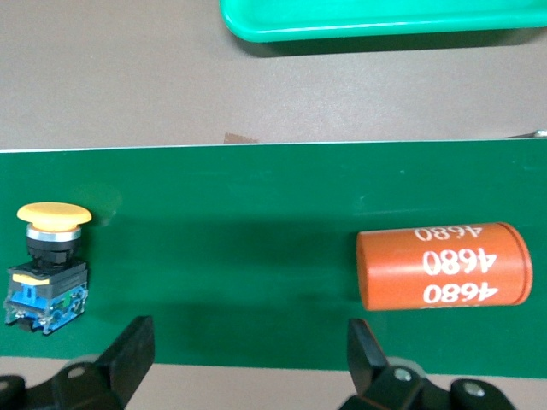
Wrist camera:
Prompt: Check which of the spot at column 202, row 329 and the spot at column 406, row 74 is farther from the camera.
Response: The more distant is the spot at column 406, row 74.

Prompt: I'd like the distance from the camera to the spot at column 201, row 361.
Response: Estimated at 8.7 inches.

Prompt: Is the spot at column 3, row 279 in excess of 5 inches from the lens?
Response: yes

